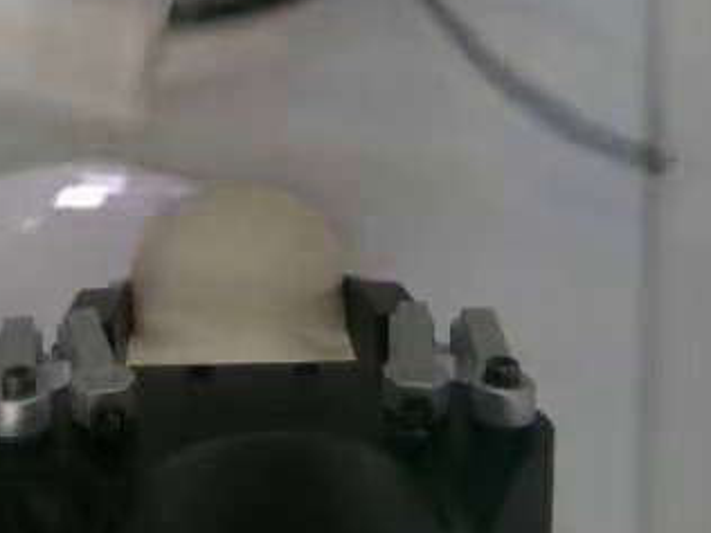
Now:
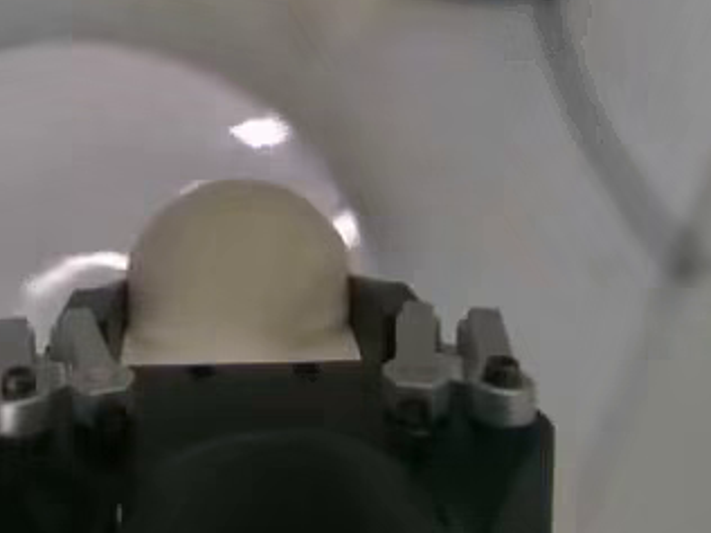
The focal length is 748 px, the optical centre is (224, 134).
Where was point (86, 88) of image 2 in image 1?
out of view
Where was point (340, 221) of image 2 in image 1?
hidden
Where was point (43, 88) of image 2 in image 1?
out of view
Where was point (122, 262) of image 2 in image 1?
hidden
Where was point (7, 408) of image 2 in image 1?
on the gripper
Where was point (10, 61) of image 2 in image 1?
out of view
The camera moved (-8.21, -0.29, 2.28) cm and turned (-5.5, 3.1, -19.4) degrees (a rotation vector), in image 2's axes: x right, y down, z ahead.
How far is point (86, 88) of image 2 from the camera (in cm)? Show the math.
Match in image 1: out of view, so can't triangulate
Depth ~ 37.7 cm
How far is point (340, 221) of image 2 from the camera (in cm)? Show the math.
Match in image 1: hidden, so can't triangulate
Depth ~ 41.5 cm
